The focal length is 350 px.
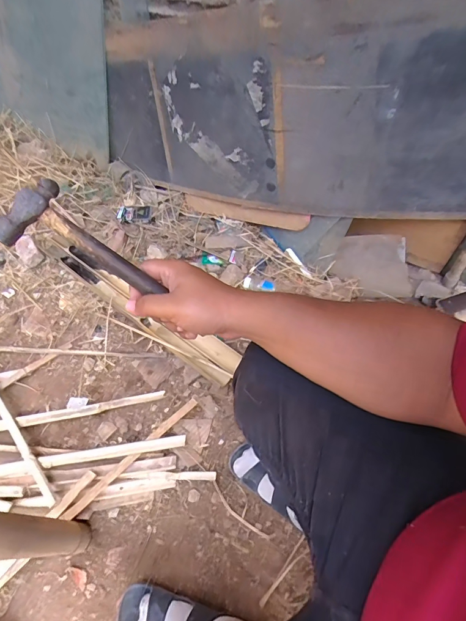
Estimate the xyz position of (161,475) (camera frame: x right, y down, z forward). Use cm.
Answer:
(-14.6, 33.5, 70.5)

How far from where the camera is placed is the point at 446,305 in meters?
0.893

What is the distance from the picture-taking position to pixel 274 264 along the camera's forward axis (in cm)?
101.8

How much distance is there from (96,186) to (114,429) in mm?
877

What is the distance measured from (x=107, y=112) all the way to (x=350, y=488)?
1332 mm

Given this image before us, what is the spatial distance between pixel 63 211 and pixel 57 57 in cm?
54.4

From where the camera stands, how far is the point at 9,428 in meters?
0.765

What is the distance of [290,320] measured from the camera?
1.111 feet

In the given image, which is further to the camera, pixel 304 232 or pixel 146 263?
pixel 304 232

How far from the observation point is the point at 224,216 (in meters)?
1.098

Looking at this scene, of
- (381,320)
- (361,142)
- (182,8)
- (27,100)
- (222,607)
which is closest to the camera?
(381,320)

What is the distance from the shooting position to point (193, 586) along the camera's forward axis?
2.062 ft

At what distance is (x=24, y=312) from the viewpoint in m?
1.022

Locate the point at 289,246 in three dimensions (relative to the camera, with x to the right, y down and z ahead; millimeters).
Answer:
(168, -190, 1033)

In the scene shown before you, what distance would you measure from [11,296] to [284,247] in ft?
2.767

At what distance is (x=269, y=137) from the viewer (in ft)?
2.753

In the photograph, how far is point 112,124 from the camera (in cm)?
121.8

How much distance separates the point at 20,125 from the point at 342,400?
5.600 ft

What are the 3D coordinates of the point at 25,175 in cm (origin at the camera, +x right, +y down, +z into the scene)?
(-74.5, -48.6, 124.6)

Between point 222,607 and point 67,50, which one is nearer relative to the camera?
point 222,607

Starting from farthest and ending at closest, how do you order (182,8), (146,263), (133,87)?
(133,87) → (182,8) → (146,263)

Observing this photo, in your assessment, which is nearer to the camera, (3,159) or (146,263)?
(146,263)

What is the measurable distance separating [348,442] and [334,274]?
71.5 centimetres
